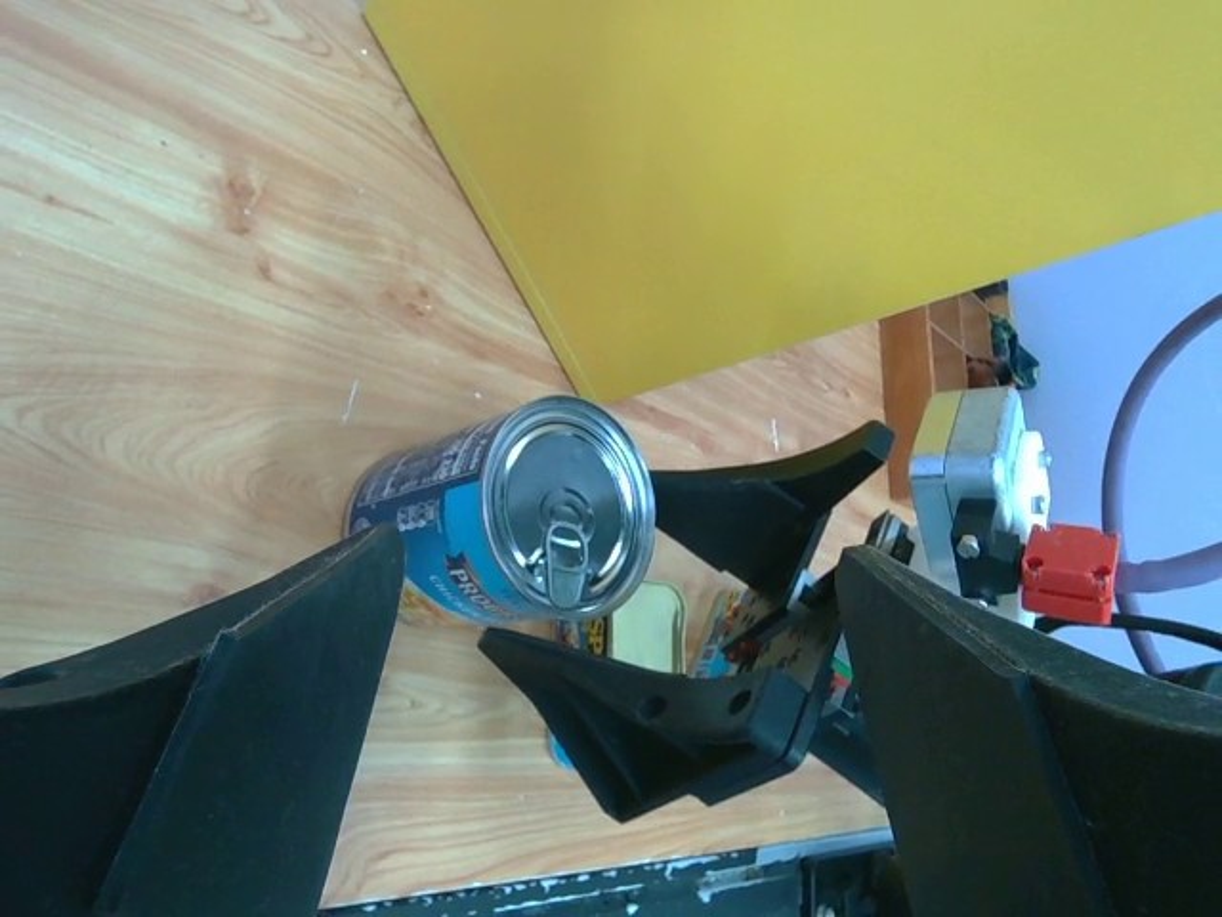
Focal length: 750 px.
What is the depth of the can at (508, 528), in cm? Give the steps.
True span ≈ 7.2 cm
Endpoints: (471, 429), (542, 619)
Span in pixels = √((542 - 471)² + (619 - 429)²) = 203 px
Distance from the camera = focal length × true span / span in pixels = 750 × 7.2 / 203 = 26.6 cm
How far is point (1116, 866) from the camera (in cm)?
6.6
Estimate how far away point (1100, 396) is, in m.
0.845
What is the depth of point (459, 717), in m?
0.355
